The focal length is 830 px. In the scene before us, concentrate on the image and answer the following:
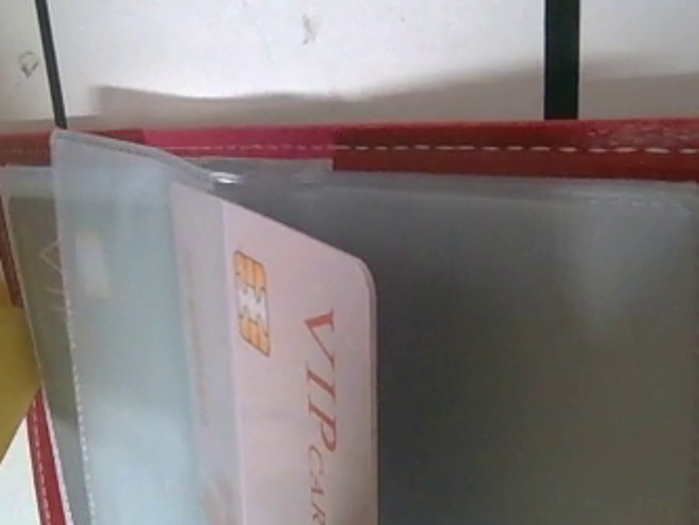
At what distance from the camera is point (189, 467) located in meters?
0.134

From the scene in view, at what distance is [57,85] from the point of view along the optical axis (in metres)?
0.150

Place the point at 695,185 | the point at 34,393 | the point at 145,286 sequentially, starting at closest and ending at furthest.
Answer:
the point at 695,185 < the point at 145,286 < the point at 34,393

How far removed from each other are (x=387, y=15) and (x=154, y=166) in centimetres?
4.4

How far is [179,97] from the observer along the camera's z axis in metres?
0.128

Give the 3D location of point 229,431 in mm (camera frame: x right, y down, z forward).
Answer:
(-17, 24, 116)

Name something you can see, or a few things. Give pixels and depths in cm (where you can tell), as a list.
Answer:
- clear sleeve (124, 425)
- pale credit card (303, 404): 9.5 cm

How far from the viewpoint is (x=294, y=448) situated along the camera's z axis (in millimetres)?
98

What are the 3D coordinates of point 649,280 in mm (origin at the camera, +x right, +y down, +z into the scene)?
(29, 2, 81)

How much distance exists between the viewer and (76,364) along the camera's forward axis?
153 mm

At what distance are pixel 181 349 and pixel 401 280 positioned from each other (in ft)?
0.145

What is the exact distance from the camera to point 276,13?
11.1cm

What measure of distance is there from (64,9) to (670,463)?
119 mm

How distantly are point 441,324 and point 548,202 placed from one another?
20 millimetres

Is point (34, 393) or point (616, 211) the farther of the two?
point (34, 393)

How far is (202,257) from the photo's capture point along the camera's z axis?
0.116 m

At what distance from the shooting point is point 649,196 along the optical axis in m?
0.079

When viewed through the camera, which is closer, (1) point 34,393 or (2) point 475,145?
(2) point 475,145
